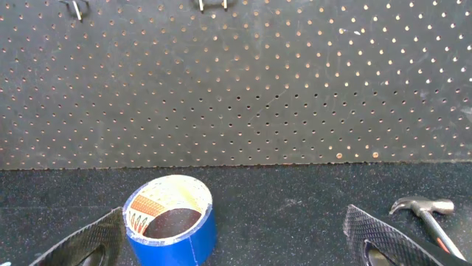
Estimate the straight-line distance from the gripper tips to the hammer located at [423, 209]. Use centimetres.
Distance is 26.8 centimetres.

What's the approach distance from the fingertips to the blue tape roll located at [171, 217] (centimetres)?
13.5 centimetres or so.

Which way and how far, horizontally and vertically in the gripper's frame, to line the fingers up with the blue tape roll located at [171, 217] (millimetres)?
Move 79 millimetres left and 152 millimetres down.

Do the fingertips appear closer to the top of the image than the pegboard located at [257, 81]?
Nope.

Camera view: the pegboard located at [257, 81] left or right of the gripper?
Right for the pegboard located at [257, 81].

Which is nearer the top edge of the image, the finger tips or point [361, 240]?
The finger tips are closer to the top edge than point [361, 240].

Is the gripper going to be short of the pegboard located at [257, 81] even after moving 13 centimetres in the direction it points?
Yep.

